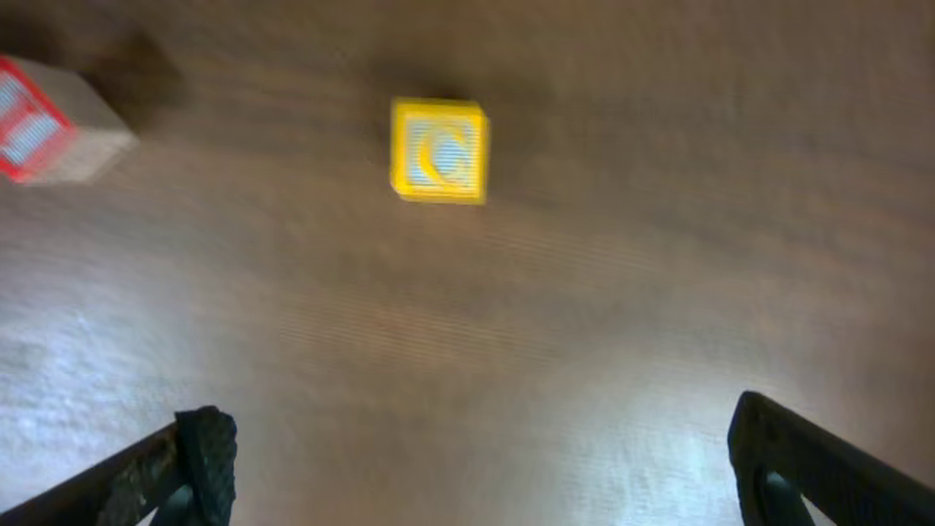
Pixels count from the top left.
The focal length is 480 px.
Prompt: If we only count the gripper's forward direction, how far is the yellow block from the fingertips?
1) 4 inches 2) 7 inches
Response: 1)

Prompt: Is the robot's tool lined up with the yellow block, allowing 0.9 inches of error?
1) No 2) Yes
Response: 1)

